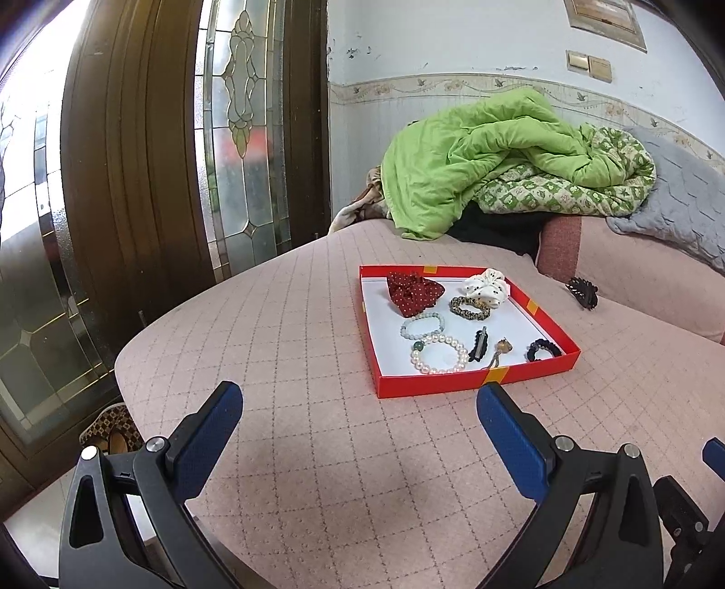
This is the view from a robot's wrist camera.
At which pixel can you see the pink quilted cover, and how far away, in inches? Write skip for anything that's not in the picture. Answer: [317, 453], 8.1in
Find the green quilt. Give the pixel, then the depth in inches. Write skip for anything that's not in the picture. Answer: [476, 159], 24.7in
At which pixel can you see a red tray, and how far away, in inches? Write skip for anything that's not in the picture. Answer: [462, 384], 10.2in
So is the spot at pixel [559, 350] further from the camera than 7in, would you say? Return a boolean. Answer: true
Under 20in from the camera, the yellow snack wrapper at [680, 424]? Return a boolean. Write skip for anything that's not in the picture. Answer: skip
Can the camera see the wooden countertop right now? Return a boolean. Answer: false
